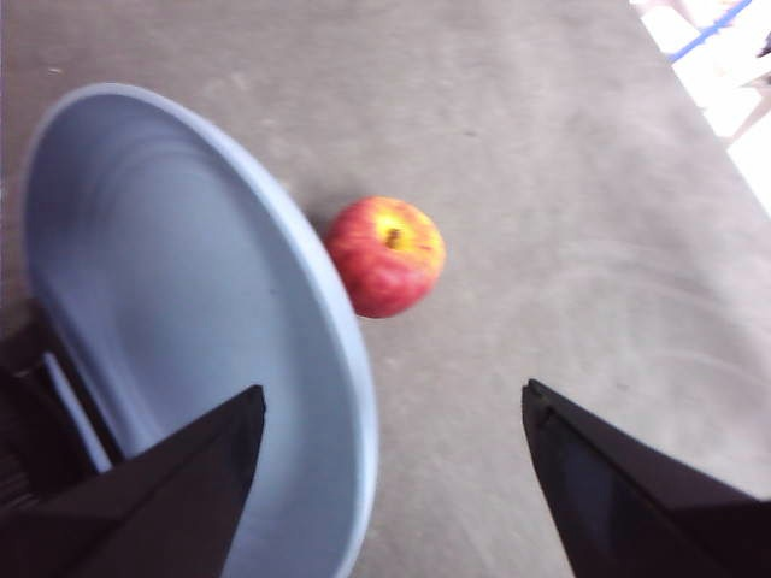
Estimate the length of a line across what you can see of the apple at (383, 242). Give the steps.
Actual size ≈ 7.4 cm
Endpoints: (363, 197), (412, 305)
Size in the image = sqrt((412 - 363)^2 + (305 - 197)^2) = 119 px
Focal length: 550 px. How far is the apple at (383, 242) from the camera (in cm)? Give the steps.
Depth = focal length * actual size / size in the image = 550 * 7.4 / 119 = 34.2 cm
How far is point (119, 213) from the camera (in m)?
0.221
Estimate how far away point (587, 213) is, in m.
0.515
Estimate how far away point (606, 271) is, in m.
0.500
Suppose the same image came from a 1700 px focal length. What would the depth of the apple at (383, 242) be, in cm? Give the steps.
Depth = focal length * actual size / size in the image = 1700 * 7.4 / 119 = 105.7 cm
